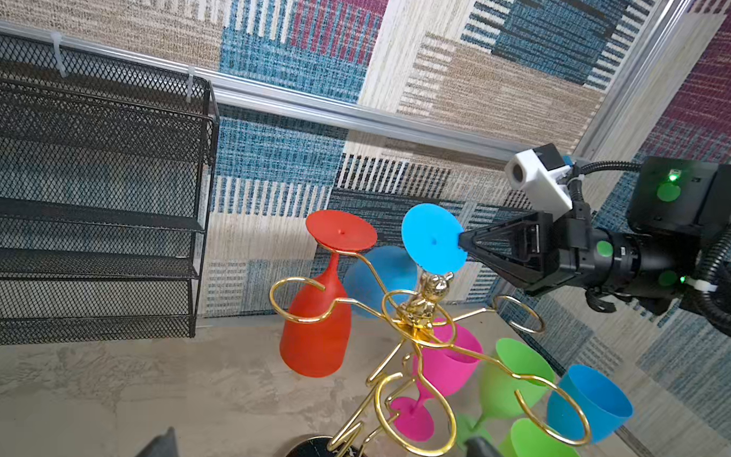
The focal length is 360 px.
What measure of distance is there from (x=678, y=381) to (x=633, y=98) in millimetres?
513

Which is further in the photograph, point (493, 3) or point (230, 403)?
point (493, 3)

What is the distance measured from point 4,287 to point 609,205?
1089 millimetres

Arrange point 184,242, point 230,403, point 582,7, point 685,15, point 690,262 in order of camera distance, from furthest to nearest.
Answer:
point 685,15
point 582,7
point 184,242
point 230,403
point 690,262

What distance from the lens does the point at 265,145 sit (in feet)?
1.806

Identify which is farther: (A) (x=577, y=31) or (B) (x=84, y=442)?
(A) (x=577, y=31)

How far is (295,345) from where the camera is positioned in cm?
39.9

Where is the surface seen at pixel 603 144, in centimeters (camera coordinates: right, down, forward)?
(49.7, -16.3, 85.0)

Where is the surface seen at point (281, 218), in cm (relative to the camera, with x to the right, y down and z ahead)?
(-15.3, -1.6, 62.4)

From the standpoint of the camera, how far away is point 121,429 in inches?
16.07

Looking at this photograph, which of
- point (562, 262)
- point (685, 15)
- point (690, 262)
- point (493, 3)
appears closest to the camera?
point (562, 262)

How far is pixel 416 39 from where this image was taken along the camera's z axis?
57.3 cm

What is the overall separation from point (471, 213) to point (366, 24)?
17.90 inches

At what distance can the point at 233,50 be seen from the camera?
1.520ft

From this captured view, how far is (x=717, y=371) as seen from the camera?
0.678m

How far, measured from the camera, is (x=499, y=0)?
602mm

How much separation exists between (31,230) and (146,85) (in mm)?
255

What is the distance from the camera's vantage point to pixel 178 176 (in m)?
0.475

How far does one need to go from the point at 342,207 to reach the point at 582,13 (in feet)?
1.674

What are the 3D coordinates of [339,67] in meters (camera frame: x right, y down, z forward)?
(-0.043, -0.218, 0.539)

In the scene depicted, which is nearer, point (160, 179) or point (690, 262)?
point (690, 262)

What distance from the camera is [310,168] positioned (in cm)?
60.5

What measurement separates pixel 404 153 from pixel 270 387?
442mm
